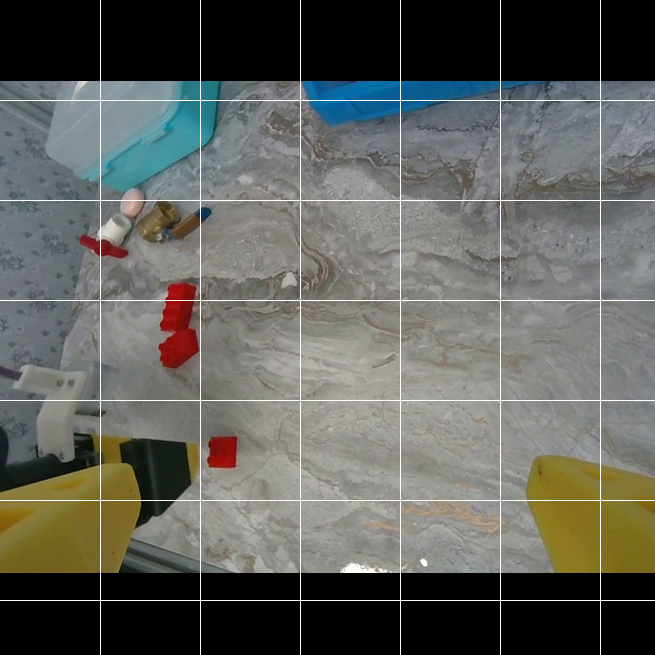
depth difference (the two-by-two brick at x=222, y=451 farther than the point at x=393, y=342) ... 7.1 cm
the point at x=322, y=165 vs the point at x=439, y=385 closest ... the point at x=439, y=385
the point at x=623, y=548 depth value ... 6.5 cm
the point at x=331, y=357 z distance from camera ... 37.7 cm
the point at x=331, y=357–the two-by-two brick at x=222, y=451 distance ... 15.6 cm
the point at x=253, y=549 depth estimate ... 37.7 cm
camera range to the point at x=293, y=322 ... 41.4 cm
